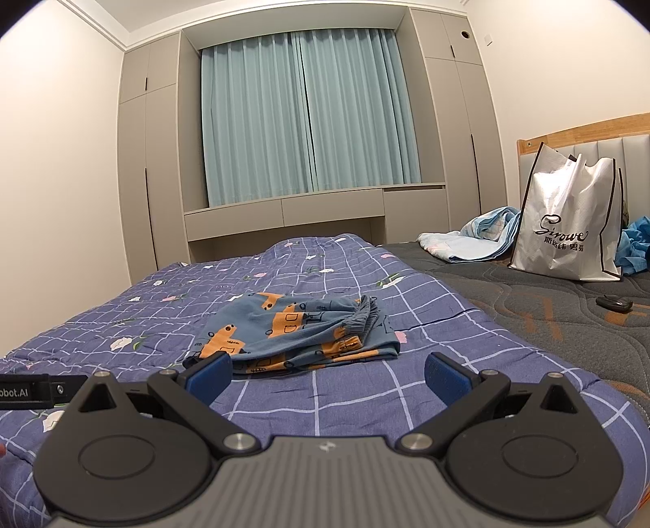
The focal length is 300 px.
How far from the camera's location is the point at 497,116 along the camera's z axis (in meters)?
1.860

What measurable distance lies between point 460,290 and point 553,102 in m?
1.637

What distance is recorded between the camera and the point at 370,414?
214 mm

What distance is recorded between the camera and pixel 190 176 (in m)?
2.054

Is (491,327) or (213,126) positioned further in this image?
(213,126)

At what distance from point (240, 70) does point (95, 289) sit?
7.088ft

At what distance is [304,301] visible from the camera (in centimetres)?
42.0

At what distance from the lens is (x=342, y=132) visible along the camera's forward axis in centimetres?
229.6

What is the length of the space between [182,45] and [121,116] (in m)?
0.764

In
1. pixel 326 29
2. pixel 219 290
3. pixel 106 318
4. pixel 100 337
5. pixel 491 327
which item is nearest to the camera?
pixel 491 327

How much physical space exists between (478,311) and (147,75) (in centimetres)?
267.7

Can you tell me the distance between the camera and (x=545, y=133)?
1367mm

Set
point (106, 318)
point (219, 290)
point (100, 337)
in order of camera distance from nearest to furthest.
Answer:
point (100, 337)
point (106, 318)
point (219, 290)

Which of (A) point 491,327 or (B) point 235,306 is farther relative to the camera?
(B) point 235,306

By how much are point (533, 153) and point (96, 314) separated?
2129 millimetres

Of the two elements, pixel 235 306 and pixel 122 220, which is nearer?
pixel 235 306

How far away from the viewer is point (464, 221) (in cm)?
204.5

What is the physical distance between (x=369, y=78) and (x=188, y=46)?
1641mm

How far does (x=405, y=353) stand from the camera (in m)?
0.299

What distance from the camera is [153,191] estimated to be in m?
1.858

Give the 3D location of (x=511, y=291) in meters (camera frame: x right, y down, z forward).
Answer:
(0.398, 0.019, 0.569)

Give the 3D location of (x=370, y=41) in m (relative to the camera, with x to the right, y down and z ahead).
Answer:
(0.390, -2.243, 2.126)

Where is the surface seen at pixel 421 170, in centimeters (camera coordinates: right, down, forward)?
(79.9, -95.9, 238.2)
